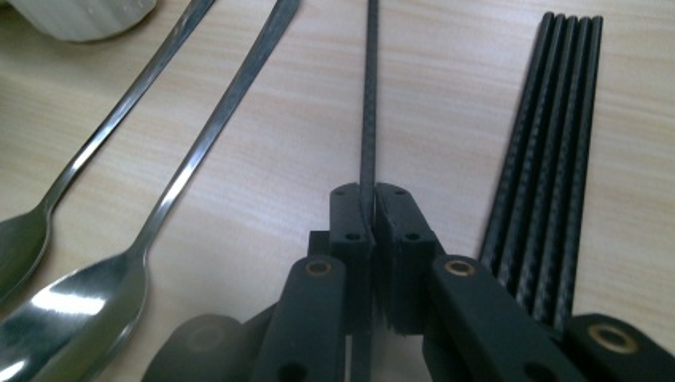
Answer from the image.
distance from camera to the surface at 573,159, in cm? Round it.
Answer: 12 cm
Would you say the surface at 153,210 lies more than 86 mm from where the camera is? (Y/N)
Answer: Y
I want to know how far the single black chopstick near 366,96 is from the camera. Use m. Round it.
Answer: 0.14 m
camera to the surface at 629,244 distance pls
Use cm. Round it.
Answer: 11 cm
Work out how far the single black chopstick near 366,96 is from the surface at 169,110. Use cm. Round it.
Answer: 8 cm
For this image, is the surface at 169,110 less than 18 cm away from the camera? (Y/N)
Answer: Y
